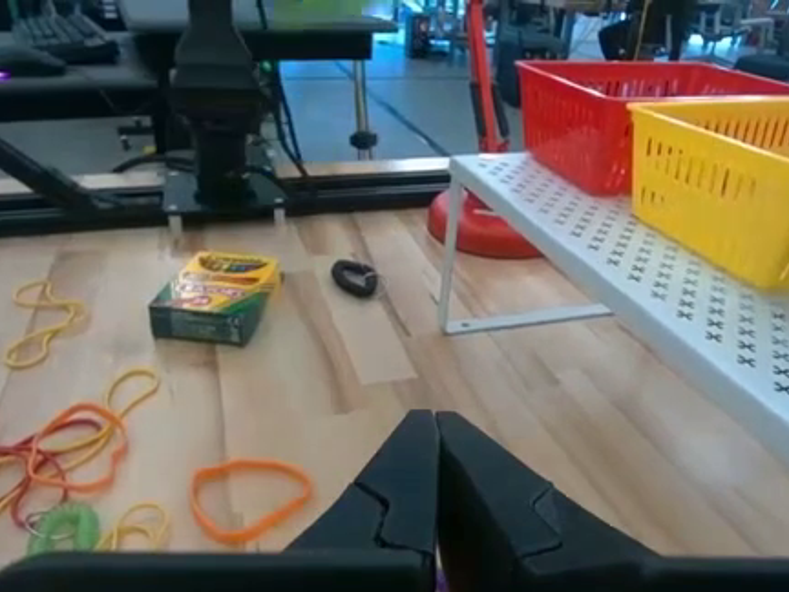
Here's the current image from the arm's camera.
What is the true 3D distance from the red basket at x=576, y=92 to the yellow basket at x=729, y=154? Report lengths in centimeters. I'd say 10.8 centimeters.
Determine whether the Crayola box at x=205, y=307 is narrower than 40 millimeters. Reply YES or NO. NO
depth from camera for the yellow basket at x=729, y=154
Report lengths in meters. Maybe 0.244 meters.
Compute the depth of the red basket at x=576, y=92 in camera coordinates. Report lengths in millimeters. Estimated at 325 millimeters.
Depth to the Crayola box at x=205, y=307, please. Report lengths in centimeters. 43.5 centimeters.
